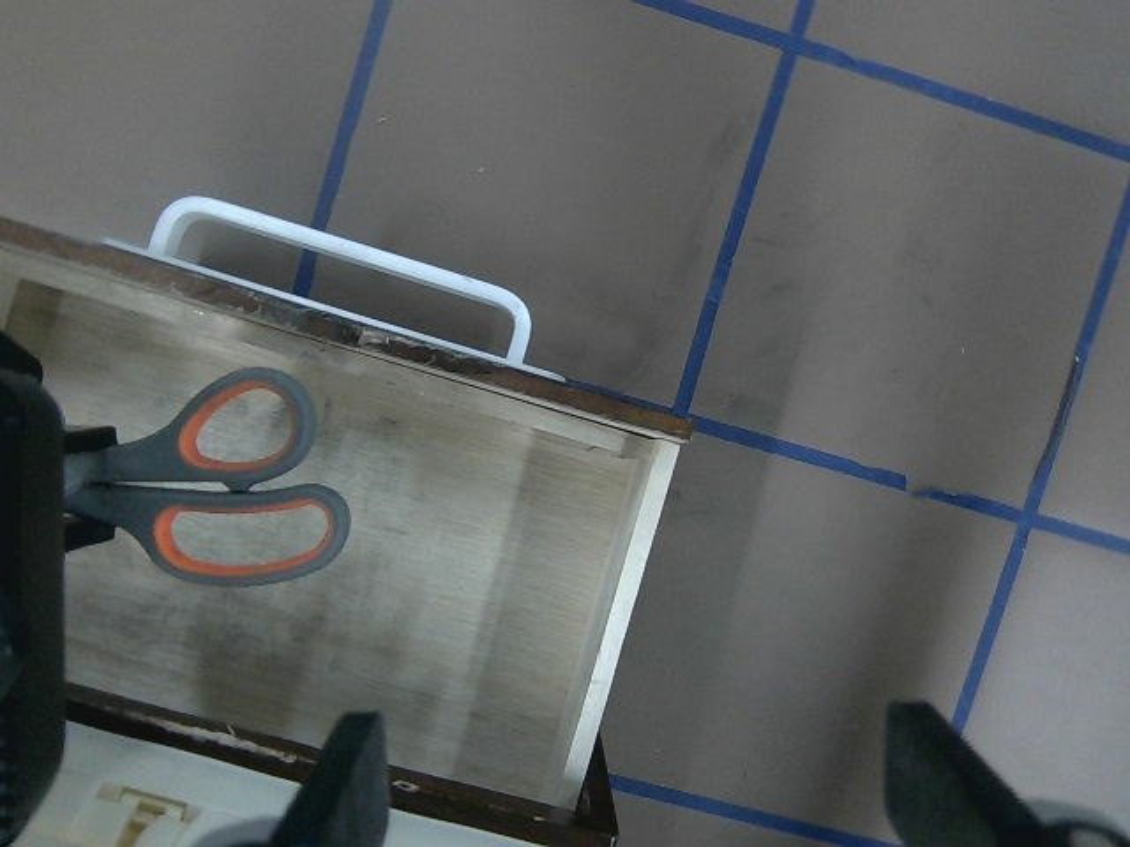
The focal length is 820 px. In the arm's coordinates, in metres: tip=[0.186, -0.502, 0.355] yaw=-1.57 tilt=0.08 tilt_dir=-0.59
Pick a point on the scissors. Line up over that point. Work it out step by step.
Scissors: pixel (166, 457)
Spot straight below the gripper: (573, 531)
Offset right in the picture ~ -0.136 m
Offset up in the picture ~ 0.047 m
Picture right, in the arm's axes = (cos(yaw), sin(yaw)) = (cos(-1.57), sin(-1.57)) = (0.001, -1.000)
Picture up, in the arm's axes = (-sin(yaw), cos(yaw)) = (1.000, 0.001)
Move = offset right * picture right + offset up * picture up = -0.136 * (0.001, -1.000) + 0.047 * (1.000, 0.001) = (0.047, 0.136) m
Target = tip + move = (0.186, -0.502) + (0.047, 0.136) = (0.233, -0.366) m
Length of the move = sqrt(0.047**2 + 0.136**2) = 0.144 m
Lined up already (within 0.02 m)? 0.144 >= 0.02, so no
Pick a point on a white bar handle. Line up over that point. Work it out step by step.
White bar handle: pixel (186, 210)
Spot straight below the gripper: (573, 531)
Offset right in the picture ~ -0.166 m
Offset up in the picture ~ 0.149 m
Picture right, in the arm's axes = (cos(yaw), sin(yaw)) = (cos(-1.57), sin(-1.57)) = (0.001, -1.000)
Picture up, in the arm's axes = (-sin(yaw), cos(yaw)) = (1.000, 0.001)
Move = offset right * picture right + offset up * picture up = -0.166 * (0.001, -1.000) + 0.149 * (1.000, 0.001) = (0.149, 0.166) m
Target = tip + move = (0.186, -0.502) + (0.149, 0.166) = (0.335, -0.336) m
Length of the move = sqrt(0.149**2 + 0.166**2) = 0.223 m
Lined up already (within 0.02 m)? 0.223 >= 0.02, so no
